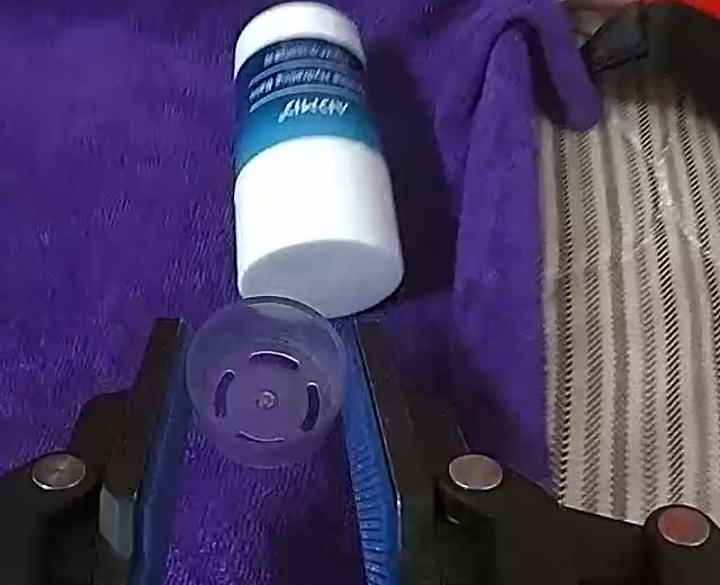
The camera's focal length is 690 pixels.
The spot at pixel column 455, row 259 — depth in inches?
I'd say 6.9 inches.
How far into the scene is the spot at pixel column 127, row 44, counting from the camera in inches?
Estimated at 7.8 inches.
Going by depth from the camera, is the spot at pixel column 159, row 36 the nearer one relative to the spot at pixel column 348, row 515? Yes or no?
no
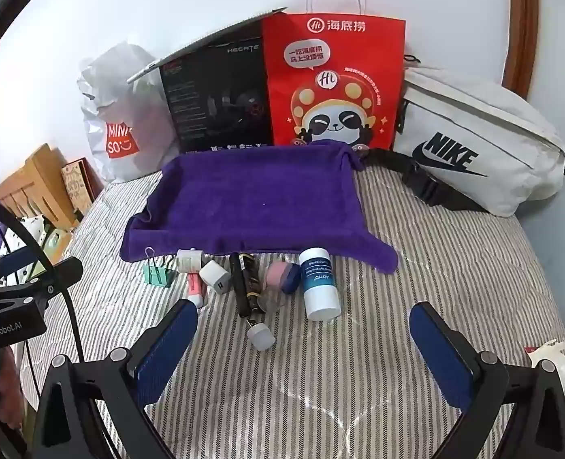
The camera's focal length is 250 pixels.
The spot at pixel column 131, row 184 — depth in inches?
I'd say 19.3 inches.
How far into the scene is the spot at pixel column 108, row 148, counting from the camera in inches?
Estimated at 16.3 inches.
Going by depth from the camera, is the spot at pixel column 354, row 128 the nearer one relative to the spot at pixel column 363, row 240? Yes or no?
no
